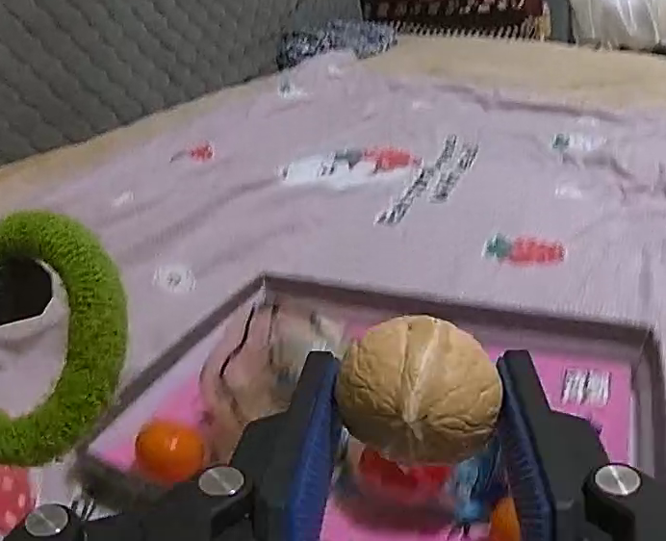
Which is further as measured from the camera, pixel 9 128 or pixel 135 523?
pixel 9 128

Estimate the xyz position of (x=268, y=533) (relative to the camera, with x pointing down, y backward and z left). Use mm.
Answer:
(35, -73, 9)

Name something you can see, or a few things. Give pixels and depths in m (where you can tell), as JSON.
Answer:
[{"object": "walnut", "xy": [422, 391], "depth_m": 0.099}, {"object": "tray", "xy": [649, 362], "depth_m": 0.346}, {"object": "ring", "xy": [90, 342]}, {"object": "orange", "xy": [171, 450], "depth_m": 0.301}]

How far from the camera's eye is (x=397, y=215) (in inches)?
23.97

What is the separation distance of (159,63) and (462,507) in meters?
1.053

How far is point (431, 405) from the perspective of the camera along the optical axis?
98 mm

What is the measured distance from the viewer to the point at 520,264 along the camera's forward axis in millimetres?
511

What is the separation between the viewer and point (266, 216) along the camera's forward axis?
61.1 centimetres

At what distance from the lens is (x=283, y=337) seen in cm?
33.2

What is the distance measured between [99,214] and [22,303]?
0.492 m

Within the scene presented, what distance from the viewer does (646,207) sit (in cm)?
58.5

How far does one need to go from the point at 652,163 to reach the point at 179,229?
23.00 inches

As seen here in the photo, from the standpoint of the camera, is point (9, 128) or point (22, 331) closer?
point (22, 331)

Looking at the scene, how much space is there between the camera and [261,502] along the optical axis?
78 millimetres

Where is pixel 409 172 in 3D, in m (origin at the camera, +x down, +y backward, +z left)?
(-0.116, -0.692, -0.090)

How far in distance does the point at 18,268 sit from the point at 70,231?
0.029 metres

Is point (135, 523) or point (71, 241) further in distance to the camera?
point (71, 241)

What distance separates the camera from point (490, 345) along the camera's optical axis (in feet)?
1.317
